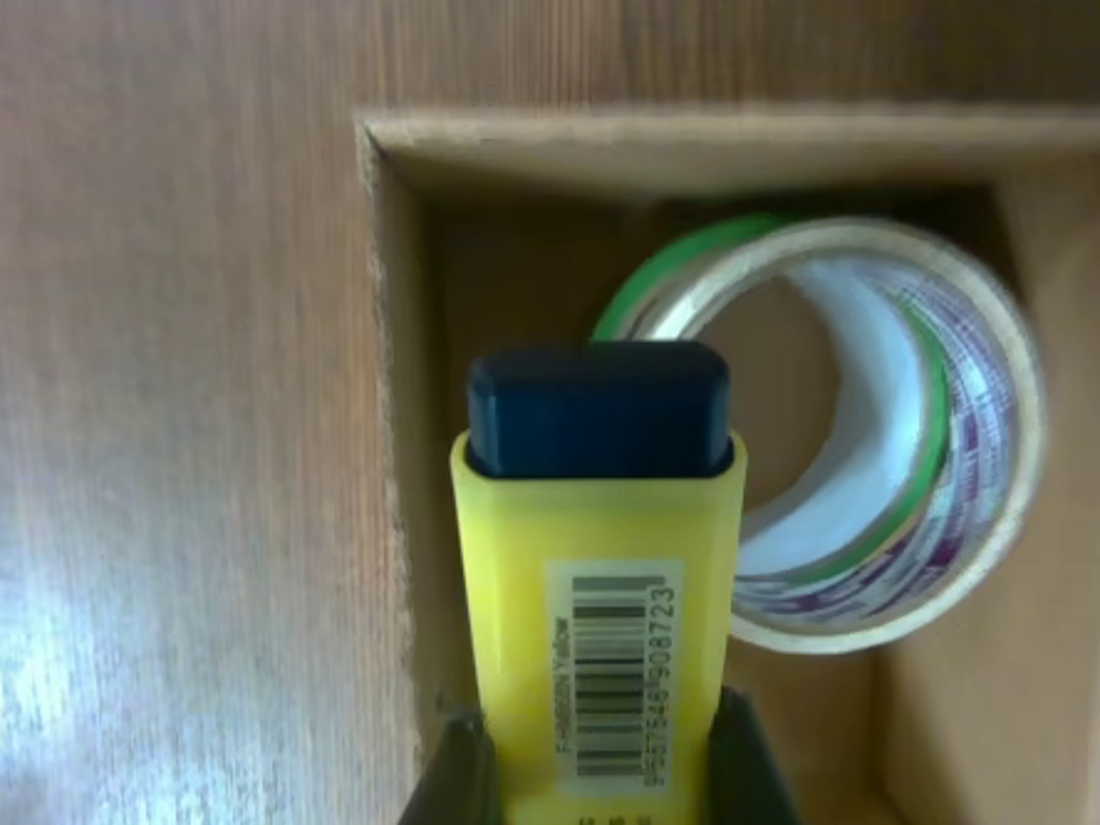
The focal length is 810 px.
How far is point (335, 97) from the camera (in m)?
0.211
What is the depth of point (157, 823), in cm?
24.4
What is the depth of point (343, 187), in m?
0.215
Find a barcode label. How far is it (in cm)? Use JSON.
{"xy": [615, 598], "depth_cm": 7.2}
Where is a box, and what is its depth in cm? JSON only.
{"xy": [1039, 751], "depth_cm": 17.7}
